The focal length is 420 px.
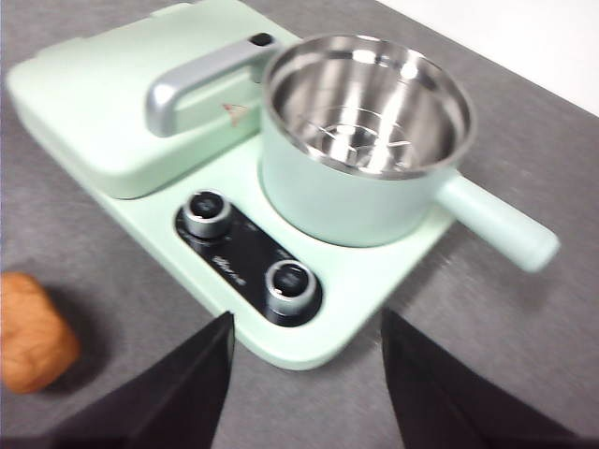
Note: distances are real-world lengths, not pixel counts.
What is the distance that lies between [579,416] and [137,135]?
40.7cm

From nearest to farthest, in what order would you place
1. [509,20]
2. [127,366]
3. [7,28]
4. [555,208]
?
[127,366]
[555,208]
[7,28]
[509,20]

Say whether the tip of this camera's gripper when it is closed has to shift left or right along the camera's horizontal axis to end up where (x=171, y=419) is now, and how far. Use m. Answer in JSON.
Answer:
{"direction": "left", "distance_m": 0.026}

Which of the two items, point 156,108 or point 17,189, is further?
point 17,189

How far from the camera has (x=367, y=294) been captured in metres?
0.306

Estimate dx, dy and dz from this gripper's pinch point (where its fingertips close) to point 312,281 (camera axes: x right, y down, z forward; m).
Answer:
(0.002, 0.010, 0.162)

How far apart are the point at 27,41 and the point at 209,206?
1.313 feet

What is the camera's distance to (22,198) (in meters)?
0.380

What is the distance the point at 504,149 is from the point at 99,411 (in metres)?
0.537

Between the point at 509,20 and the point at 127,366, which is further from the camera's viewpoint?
the point at 509,20

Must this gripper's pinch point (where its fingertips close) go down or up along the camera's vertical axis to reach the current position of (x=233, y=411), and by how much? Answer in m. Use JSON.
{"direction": "down", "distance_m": 0.103}

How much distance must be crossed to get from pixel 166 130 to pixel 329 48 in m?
0.142

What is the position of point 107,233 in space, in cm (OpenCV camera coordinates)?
(-17.4, 0.9, 37.0)

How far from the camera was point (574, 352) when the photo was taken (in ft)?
1.192

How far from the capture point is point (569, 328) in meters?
0.377

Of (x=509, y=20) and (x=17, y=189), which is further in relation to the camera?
(x=509, y=20)

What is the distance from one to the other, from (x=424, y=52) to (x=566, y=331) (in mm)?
434

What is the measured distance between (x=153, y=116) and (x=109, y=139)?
0.123 feet

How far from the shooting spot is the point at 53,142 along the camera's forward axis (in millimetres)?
339

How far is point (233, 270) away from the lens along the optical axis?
0.300 metres

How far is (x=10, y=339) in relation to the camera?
0.266 meters

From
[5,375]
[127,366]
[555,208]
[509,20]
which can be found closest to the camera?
[5,375]

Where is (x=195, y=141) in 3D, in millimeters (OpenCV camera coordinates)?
(-89, -65, 337)

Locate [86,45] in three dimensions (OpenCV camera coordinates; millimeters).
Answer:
(-200, -161, 384)

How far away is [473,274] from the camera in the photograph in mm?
398

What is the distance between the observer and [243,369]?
0.317 m

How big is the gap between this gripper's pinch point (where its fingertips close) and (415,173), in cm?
17.2
